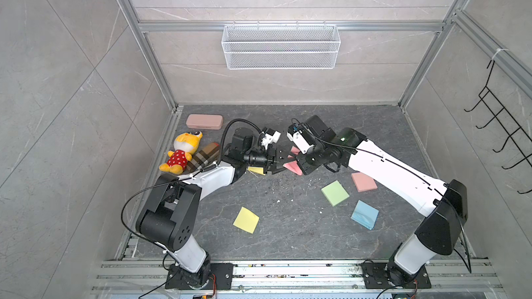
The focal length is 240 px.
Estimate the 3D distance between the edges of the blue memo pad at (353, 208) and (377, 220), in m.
0.085
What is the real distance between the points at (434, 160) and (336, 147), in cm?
79.5
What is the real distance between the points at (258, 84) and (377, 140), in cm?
61.7
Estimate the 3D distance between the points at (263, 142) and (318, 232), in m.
0.367
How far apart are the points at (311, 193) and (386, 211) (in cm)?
27.8
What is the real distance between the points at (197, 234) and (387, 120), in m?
0.971
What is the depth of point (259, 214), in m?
0.877
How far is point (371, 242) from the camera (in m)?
0.821
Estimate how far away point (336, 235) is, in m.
0.836
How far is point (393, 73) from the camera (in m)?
1.131
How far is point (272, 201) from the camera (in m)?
0.910
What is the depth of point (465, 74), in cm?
87.6
